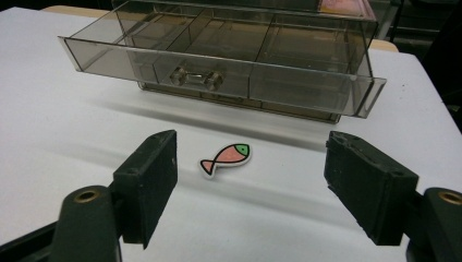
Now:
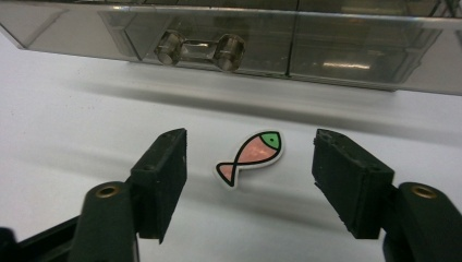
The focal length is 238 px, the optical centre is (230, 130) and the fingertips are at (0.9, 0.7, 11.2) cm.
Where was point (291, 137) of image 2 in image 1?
[257, 148]
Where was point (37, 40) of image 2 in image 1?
[91, 66]
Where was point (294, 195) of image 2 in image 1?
[256, 187]
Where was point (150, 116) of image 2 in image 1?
[155, 128]
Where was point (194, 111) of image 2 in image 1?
[188, 127]
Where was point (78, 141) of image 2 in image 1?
[98, 142]
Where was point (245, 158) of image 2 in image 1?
[222, 159]
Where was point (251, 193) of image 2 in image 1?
[225, 183]
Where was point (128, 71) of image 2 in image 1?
[140, 96]
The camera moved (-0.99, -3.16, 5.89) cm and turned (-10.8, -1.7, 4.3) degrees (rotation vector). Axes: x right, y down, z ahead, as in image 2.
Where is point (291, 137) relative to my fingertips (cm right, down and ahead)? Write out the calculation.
In image 1: (257, 148)
Lens distortion: small
Without the rotation = (257, 148) rotated by (10.8, 1.7, -4.3) degrees = (264, 101)
Parallax in y = 101 - 137 = -36 px
Pixels from centre = 101 - 130 = -29 px
Depth = (focal length * move down - pixels from centre * move ahead) / parallax = (238 * (-3.16) - (-29) * 5.89) / (-36) = (-752.08 - (-170.81)) / (-36) = -581.27 / (-36) = 16.1 cm
Right of the camera = (x - centre x) * depth / focal length = (291 - 230) * 16.1 / 238 = 4.1 cm
Down from the camera = (y - centre y) * depth / focal length = (137 - 130) * 16.1 / 238 = 0.5 cm
From the fingertips = (right, down, depth) - fingertips = (4.1, 0.5, 16.1) - (0.9, 0.7, 11.2) = (3.2, -0.2, 4.9) cm
Between the fingers? no
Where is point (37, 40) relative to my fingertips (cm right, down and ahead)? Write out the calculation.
In image 1: (91, 66)
Lens distortion: small
Without the rotation = (91, 66) rotated by (10.8, 1.7, -4.3) degrees = (85, 28)
Parallax in x = 85 - 37 = 48 px
Pixels from centre = 85 - 230 = -145 px
Depth = (focal length * move right - pixels from centre * move ahead) / parallax = (238 * (-0.99) - (-145) * 5.89) / 48 = (-235.62 - (-854.05)) / 48 = 618.43 / 48 = 12.9 cm
Right of the camera = (x - centre x) * depth / focal length = (37 - 230) * 12.9 / 238 = -10.5 cm
Down from the camera = (y - centre y) * depth / focal length = (40 - 130) * 12.9 / 238 = -4.9 cm
From the fingertips = (right, down, depth) - fingertips = (-10.5, -4.9, 12.9) - (0.9, 0.7, 11.2) = (-11.4, -5.6, 1.7) cm
Between the fingers? no
